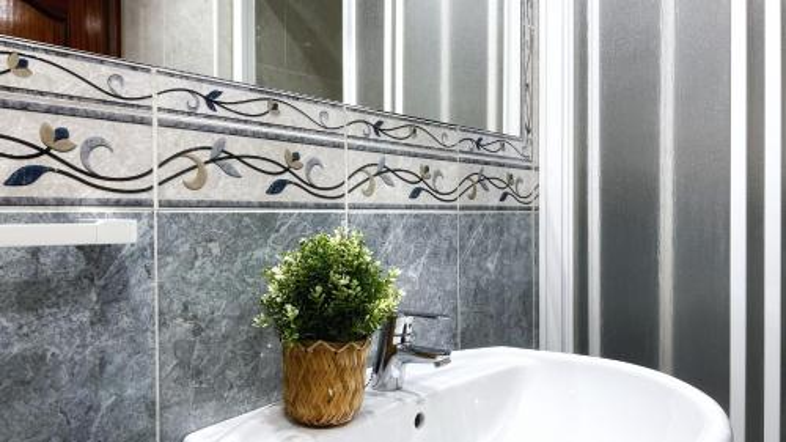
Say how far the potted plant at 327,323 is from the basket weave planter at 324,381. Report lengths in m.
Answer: around 0.065 meters
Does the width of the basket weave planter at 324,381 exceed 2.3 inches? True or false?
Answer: true
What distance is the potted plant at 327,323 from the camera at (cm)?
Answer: around 101.5 centimeters
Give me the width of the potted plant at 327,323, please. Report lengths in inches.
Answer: around 5.4 inches
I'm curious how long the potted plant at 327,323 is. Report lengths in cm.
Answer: around 21.9 centimeters
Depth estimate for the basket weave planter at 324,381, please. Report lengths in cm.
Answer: around 101.4 centimeters
